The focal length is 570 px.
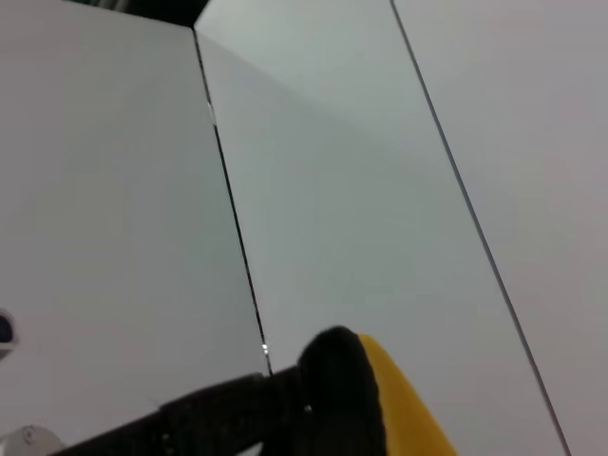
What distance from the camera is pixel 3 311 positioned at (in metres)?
0.622

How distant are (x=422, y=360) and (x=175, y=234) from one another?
0.378 meters

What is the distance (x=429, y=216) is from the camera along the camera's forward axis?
1.827 feet

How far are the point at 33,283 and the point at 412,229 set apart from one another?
428 mm

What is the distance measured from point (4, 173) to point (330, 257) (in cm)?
39.4

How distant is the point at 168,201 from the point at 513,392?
50.2 cm

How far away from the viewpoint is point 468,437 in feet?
1.718

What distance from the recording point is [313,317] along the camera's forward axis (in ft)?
2.281

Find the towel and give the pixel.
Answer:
[399,409]

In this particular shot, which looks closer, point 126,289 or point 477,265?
point 477,265

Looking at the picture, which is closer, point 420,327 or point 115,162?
point 420,327

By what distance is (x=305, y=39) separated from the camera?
711mm

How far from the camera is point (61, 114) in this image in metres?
0.749

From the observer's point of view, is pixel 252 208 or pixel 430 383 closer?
pixel 430 383

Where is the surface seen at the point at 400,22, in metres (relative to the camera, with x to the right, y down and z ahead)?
(0.091, -0.209, 0.586)

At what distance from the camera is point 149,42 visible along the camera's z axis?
2.888ft

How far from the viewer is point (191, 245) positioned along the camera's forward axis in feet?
2.561

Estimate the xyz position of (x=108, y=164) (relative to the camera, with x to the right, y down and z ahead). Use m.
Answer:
(-0.264, -0.085, 0.759)
